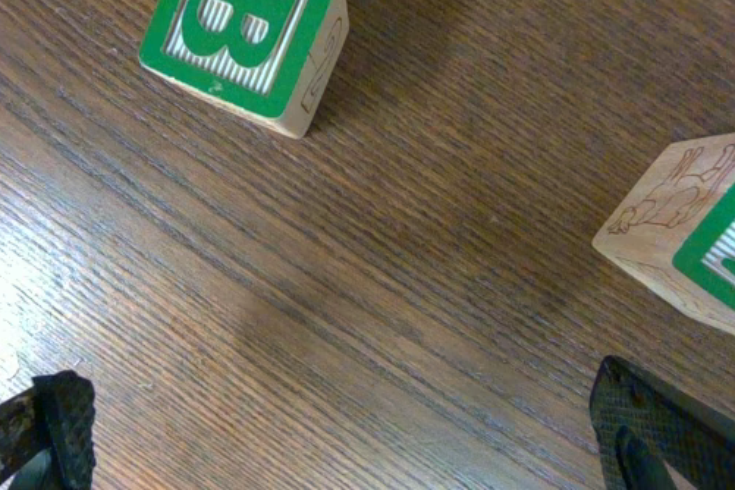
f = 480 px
You point straight at the block at (250, 27) after moving 0.014 meters left and 0.066 meters up.
The gripper's remaining advance to be level with the block at (250, 27) is 0.029 meters.
